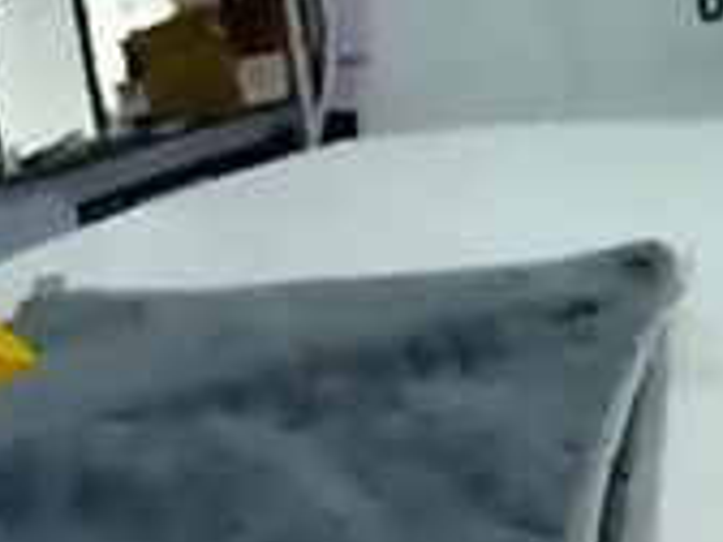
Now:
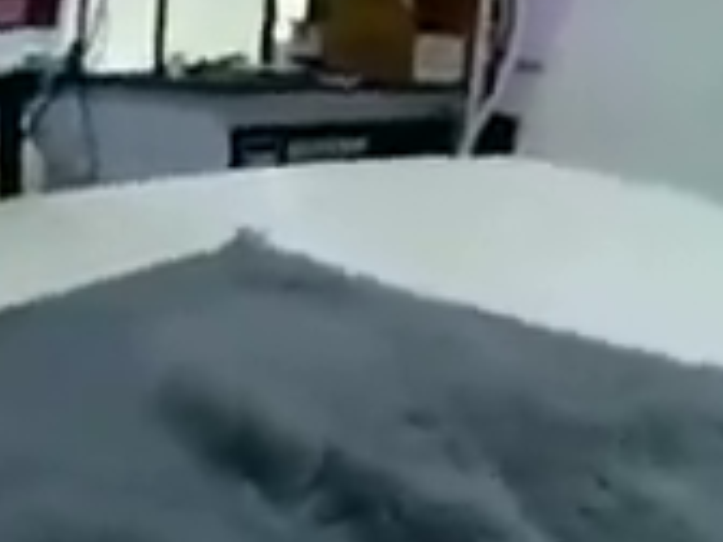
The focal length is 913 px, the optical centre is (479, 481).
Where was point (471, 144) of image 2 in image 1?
[309, 148]
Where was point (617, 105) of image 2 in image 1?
[449, 70]
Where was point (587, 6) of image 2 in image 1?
out of view
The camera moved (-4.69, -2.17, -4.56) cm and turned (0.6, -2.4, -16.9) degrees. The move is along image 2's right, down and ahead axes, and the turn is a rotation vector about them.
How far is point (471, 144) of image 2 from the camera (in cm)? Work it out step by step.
Same point in image 1: (309, 148)
Lens distortion: too large to triangulate
Depth by eye ~ 276.3 cm
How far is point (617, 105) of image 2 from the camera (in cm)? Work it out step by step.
Same point in image 1: (449, 70)
Lens distortion: too large to triangulate
Depth by eye ~ 266.8 cm
